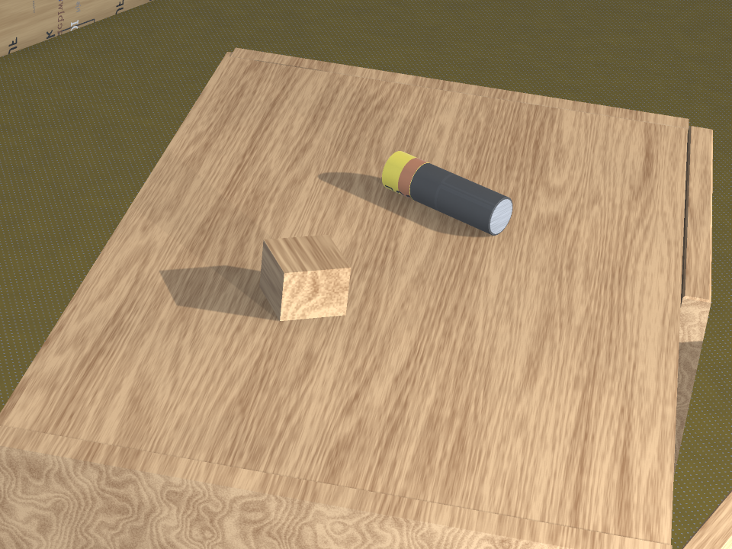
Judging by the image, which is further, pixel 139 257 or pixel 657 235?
pixel 657 235

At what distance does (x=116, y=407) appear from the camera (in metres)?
0.804

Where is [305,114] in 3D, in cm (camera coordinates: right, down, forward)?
(-3.4, -9.0, 108.6)

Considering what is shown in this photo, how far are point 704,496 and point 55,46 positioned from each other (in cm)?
211.0

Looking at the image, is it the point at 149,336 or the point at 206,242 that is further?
the point at 206,242

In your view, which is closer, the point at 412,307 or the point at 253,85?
the point at 412,307

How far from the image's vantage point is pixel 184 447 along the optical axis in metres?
0.784

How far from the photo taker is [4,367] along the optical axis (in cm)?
330.7

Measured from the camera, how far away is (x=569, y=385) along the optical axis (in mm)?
857

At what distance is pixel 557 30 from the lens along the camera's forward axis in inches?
196.69

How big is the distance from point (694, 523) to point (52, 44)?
2168 mm

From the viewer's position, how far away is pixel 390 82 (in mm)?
1139

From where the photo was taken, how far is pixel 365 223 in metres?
0.976

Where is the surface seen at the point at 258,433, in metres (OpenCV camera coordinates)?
(-0.045, 0.066, 0.798)

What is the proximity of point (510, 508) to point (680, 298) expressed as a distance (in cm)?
21.1

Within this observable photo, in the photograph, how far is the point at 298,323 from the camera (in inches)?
34.66

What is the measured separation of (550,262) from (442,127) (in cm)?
16.0
